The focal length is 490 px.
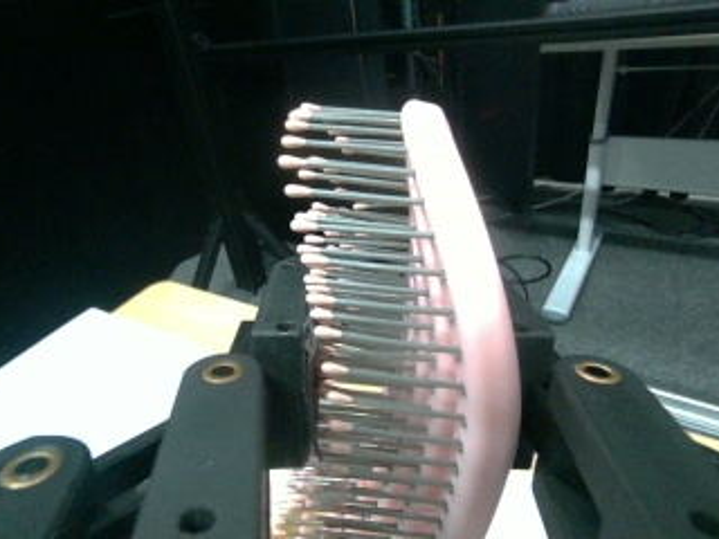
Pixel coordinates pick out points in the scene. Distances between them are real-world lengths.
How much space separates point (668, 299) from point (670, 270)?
0.489ft

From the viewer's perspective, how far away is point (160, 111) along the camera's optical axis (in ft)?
4.383

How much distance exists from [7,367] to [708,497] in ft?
1.914

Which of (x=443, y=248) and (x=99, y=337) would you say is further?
(x=99, y=337)

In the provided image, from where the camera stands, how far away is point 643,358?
1231 millimetres

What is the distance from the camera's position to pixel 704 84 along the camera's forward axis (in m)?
1.378

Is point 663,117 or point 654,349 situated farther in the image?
point 663,117

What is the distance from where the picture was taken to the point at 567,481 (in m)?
0.072

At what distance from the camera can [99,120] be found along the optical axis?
3.903 feet

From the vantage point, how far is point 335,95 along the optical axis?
1.286 metres

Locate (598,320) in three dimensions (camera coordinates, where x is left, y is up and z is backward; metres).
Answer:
(-0.646, -0.137, -1.358)

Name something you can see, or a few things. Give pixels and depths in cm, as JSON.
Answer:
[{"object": "hairbrush", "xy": [441, 337], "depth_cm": 7.5}]

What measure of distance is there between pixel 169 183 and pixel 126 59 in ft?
1.148

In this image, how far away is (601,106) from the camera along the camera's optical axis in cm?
133.7

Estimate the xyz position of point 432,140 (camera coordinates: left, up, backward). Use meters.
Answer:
(-0.012, 0.022, -0.083)

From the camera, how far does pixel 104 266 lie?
1.291 m

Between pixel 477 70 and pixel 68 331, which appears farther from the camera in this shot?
pixel 477 70

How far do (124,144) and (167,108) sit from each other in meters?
0.173
